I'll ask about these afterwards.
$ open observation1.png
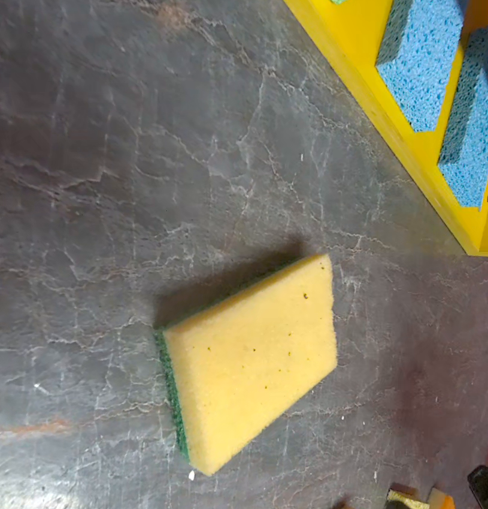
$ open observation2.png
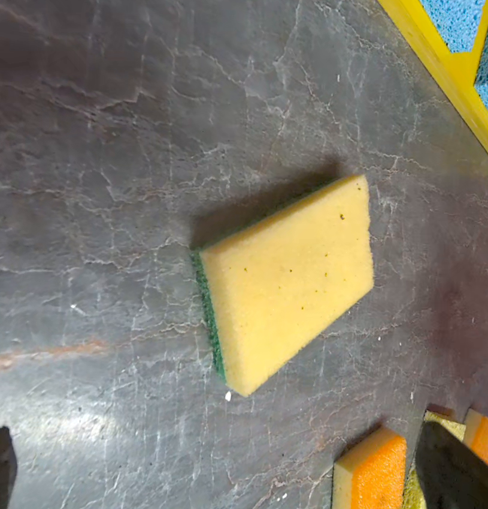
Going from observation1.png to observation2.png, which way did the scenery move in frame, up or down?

up

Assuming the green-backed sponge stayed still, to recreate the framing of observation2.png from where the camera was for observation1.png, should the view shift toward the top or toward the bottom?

toward the bottom

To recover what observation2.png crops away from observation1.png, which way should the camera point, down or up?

up

